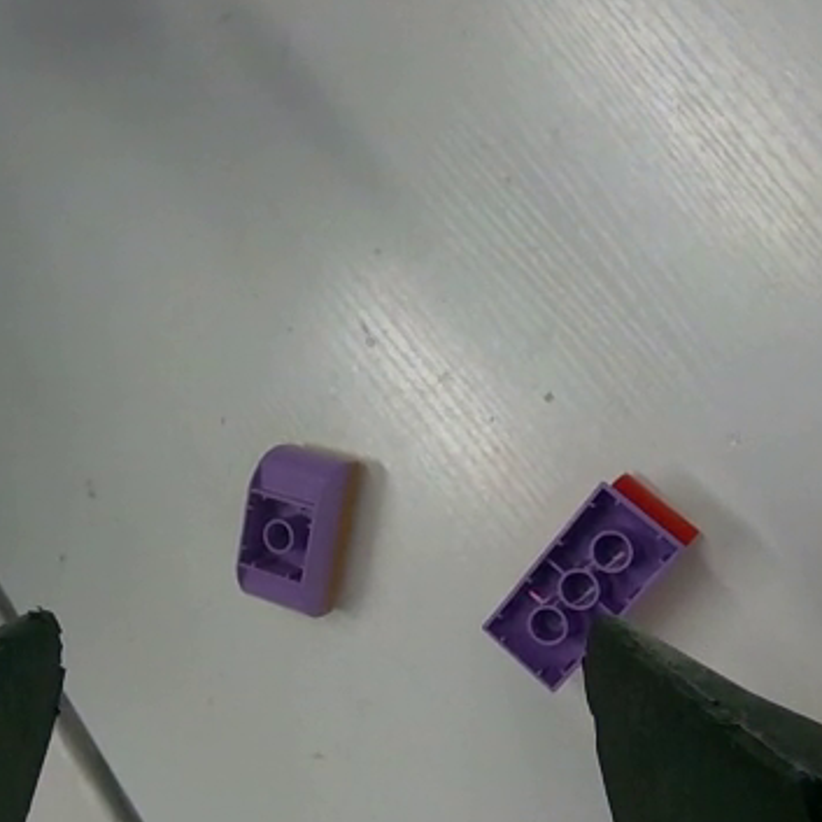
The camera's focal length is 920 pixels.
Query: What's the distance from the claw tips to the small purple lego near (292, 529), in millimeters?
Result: Looks like 200 mm.
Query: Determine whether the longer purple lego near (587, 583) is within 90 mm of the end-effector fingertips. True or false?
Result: false
